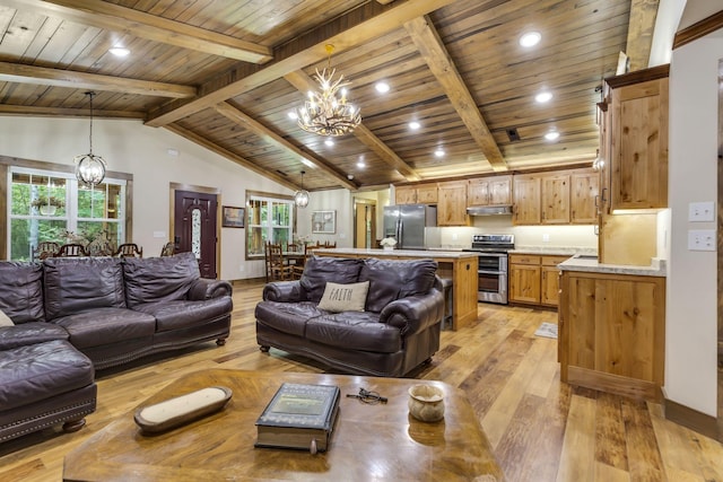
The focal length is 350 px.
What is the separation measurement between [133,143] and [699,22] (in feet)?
24.6

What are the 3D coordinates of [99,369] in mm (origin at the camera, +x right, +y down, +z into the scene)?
(-2156, 1061, 2871)

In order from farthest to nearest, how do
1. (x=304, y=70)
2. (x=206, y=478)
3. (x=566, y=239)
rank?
(x=566, y=239)
(x=304, y=70)
(x=206, y=478)

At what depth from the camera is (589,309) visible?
9.01 ft

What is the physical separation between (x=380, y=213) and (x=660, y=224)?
26.9 ft

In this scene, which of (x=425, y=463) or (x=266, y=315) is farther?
(x=266, y=315)

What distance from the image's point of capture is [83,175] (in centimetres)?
508

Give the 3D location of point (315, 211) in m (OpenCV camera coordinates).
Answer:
(-1.24, -0.80, 9.47)

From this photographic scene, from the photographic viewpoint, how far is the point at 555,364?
3.23 metres

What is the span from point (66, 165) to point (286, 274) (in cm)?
431

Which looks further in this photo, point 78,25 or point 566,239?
point 566,239

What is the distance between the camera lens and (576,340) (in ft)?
9.18

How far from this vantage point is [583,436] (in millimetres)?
2061

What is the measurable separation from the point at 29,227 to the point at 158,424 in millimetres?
6023

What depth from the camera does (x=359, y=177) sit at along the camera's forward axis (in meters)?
8.32

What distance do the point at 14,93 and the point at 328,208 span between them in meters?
6.02

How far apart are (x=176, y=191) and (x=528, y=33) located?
6472 millimetres

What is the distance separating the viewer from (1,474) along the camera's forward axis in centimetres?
170

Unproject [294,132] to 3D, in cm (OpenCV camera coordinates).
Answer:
(-127, -205, 658)

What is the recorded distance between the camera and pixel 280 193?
356 inches

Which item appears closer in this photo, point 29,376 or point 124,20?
point 29,376

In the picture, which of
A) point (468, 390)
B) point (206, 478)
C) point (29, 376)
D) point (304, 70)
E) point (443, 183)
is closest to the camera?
point (206, 478)

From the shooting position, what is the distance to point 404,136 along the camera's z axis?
6.11m
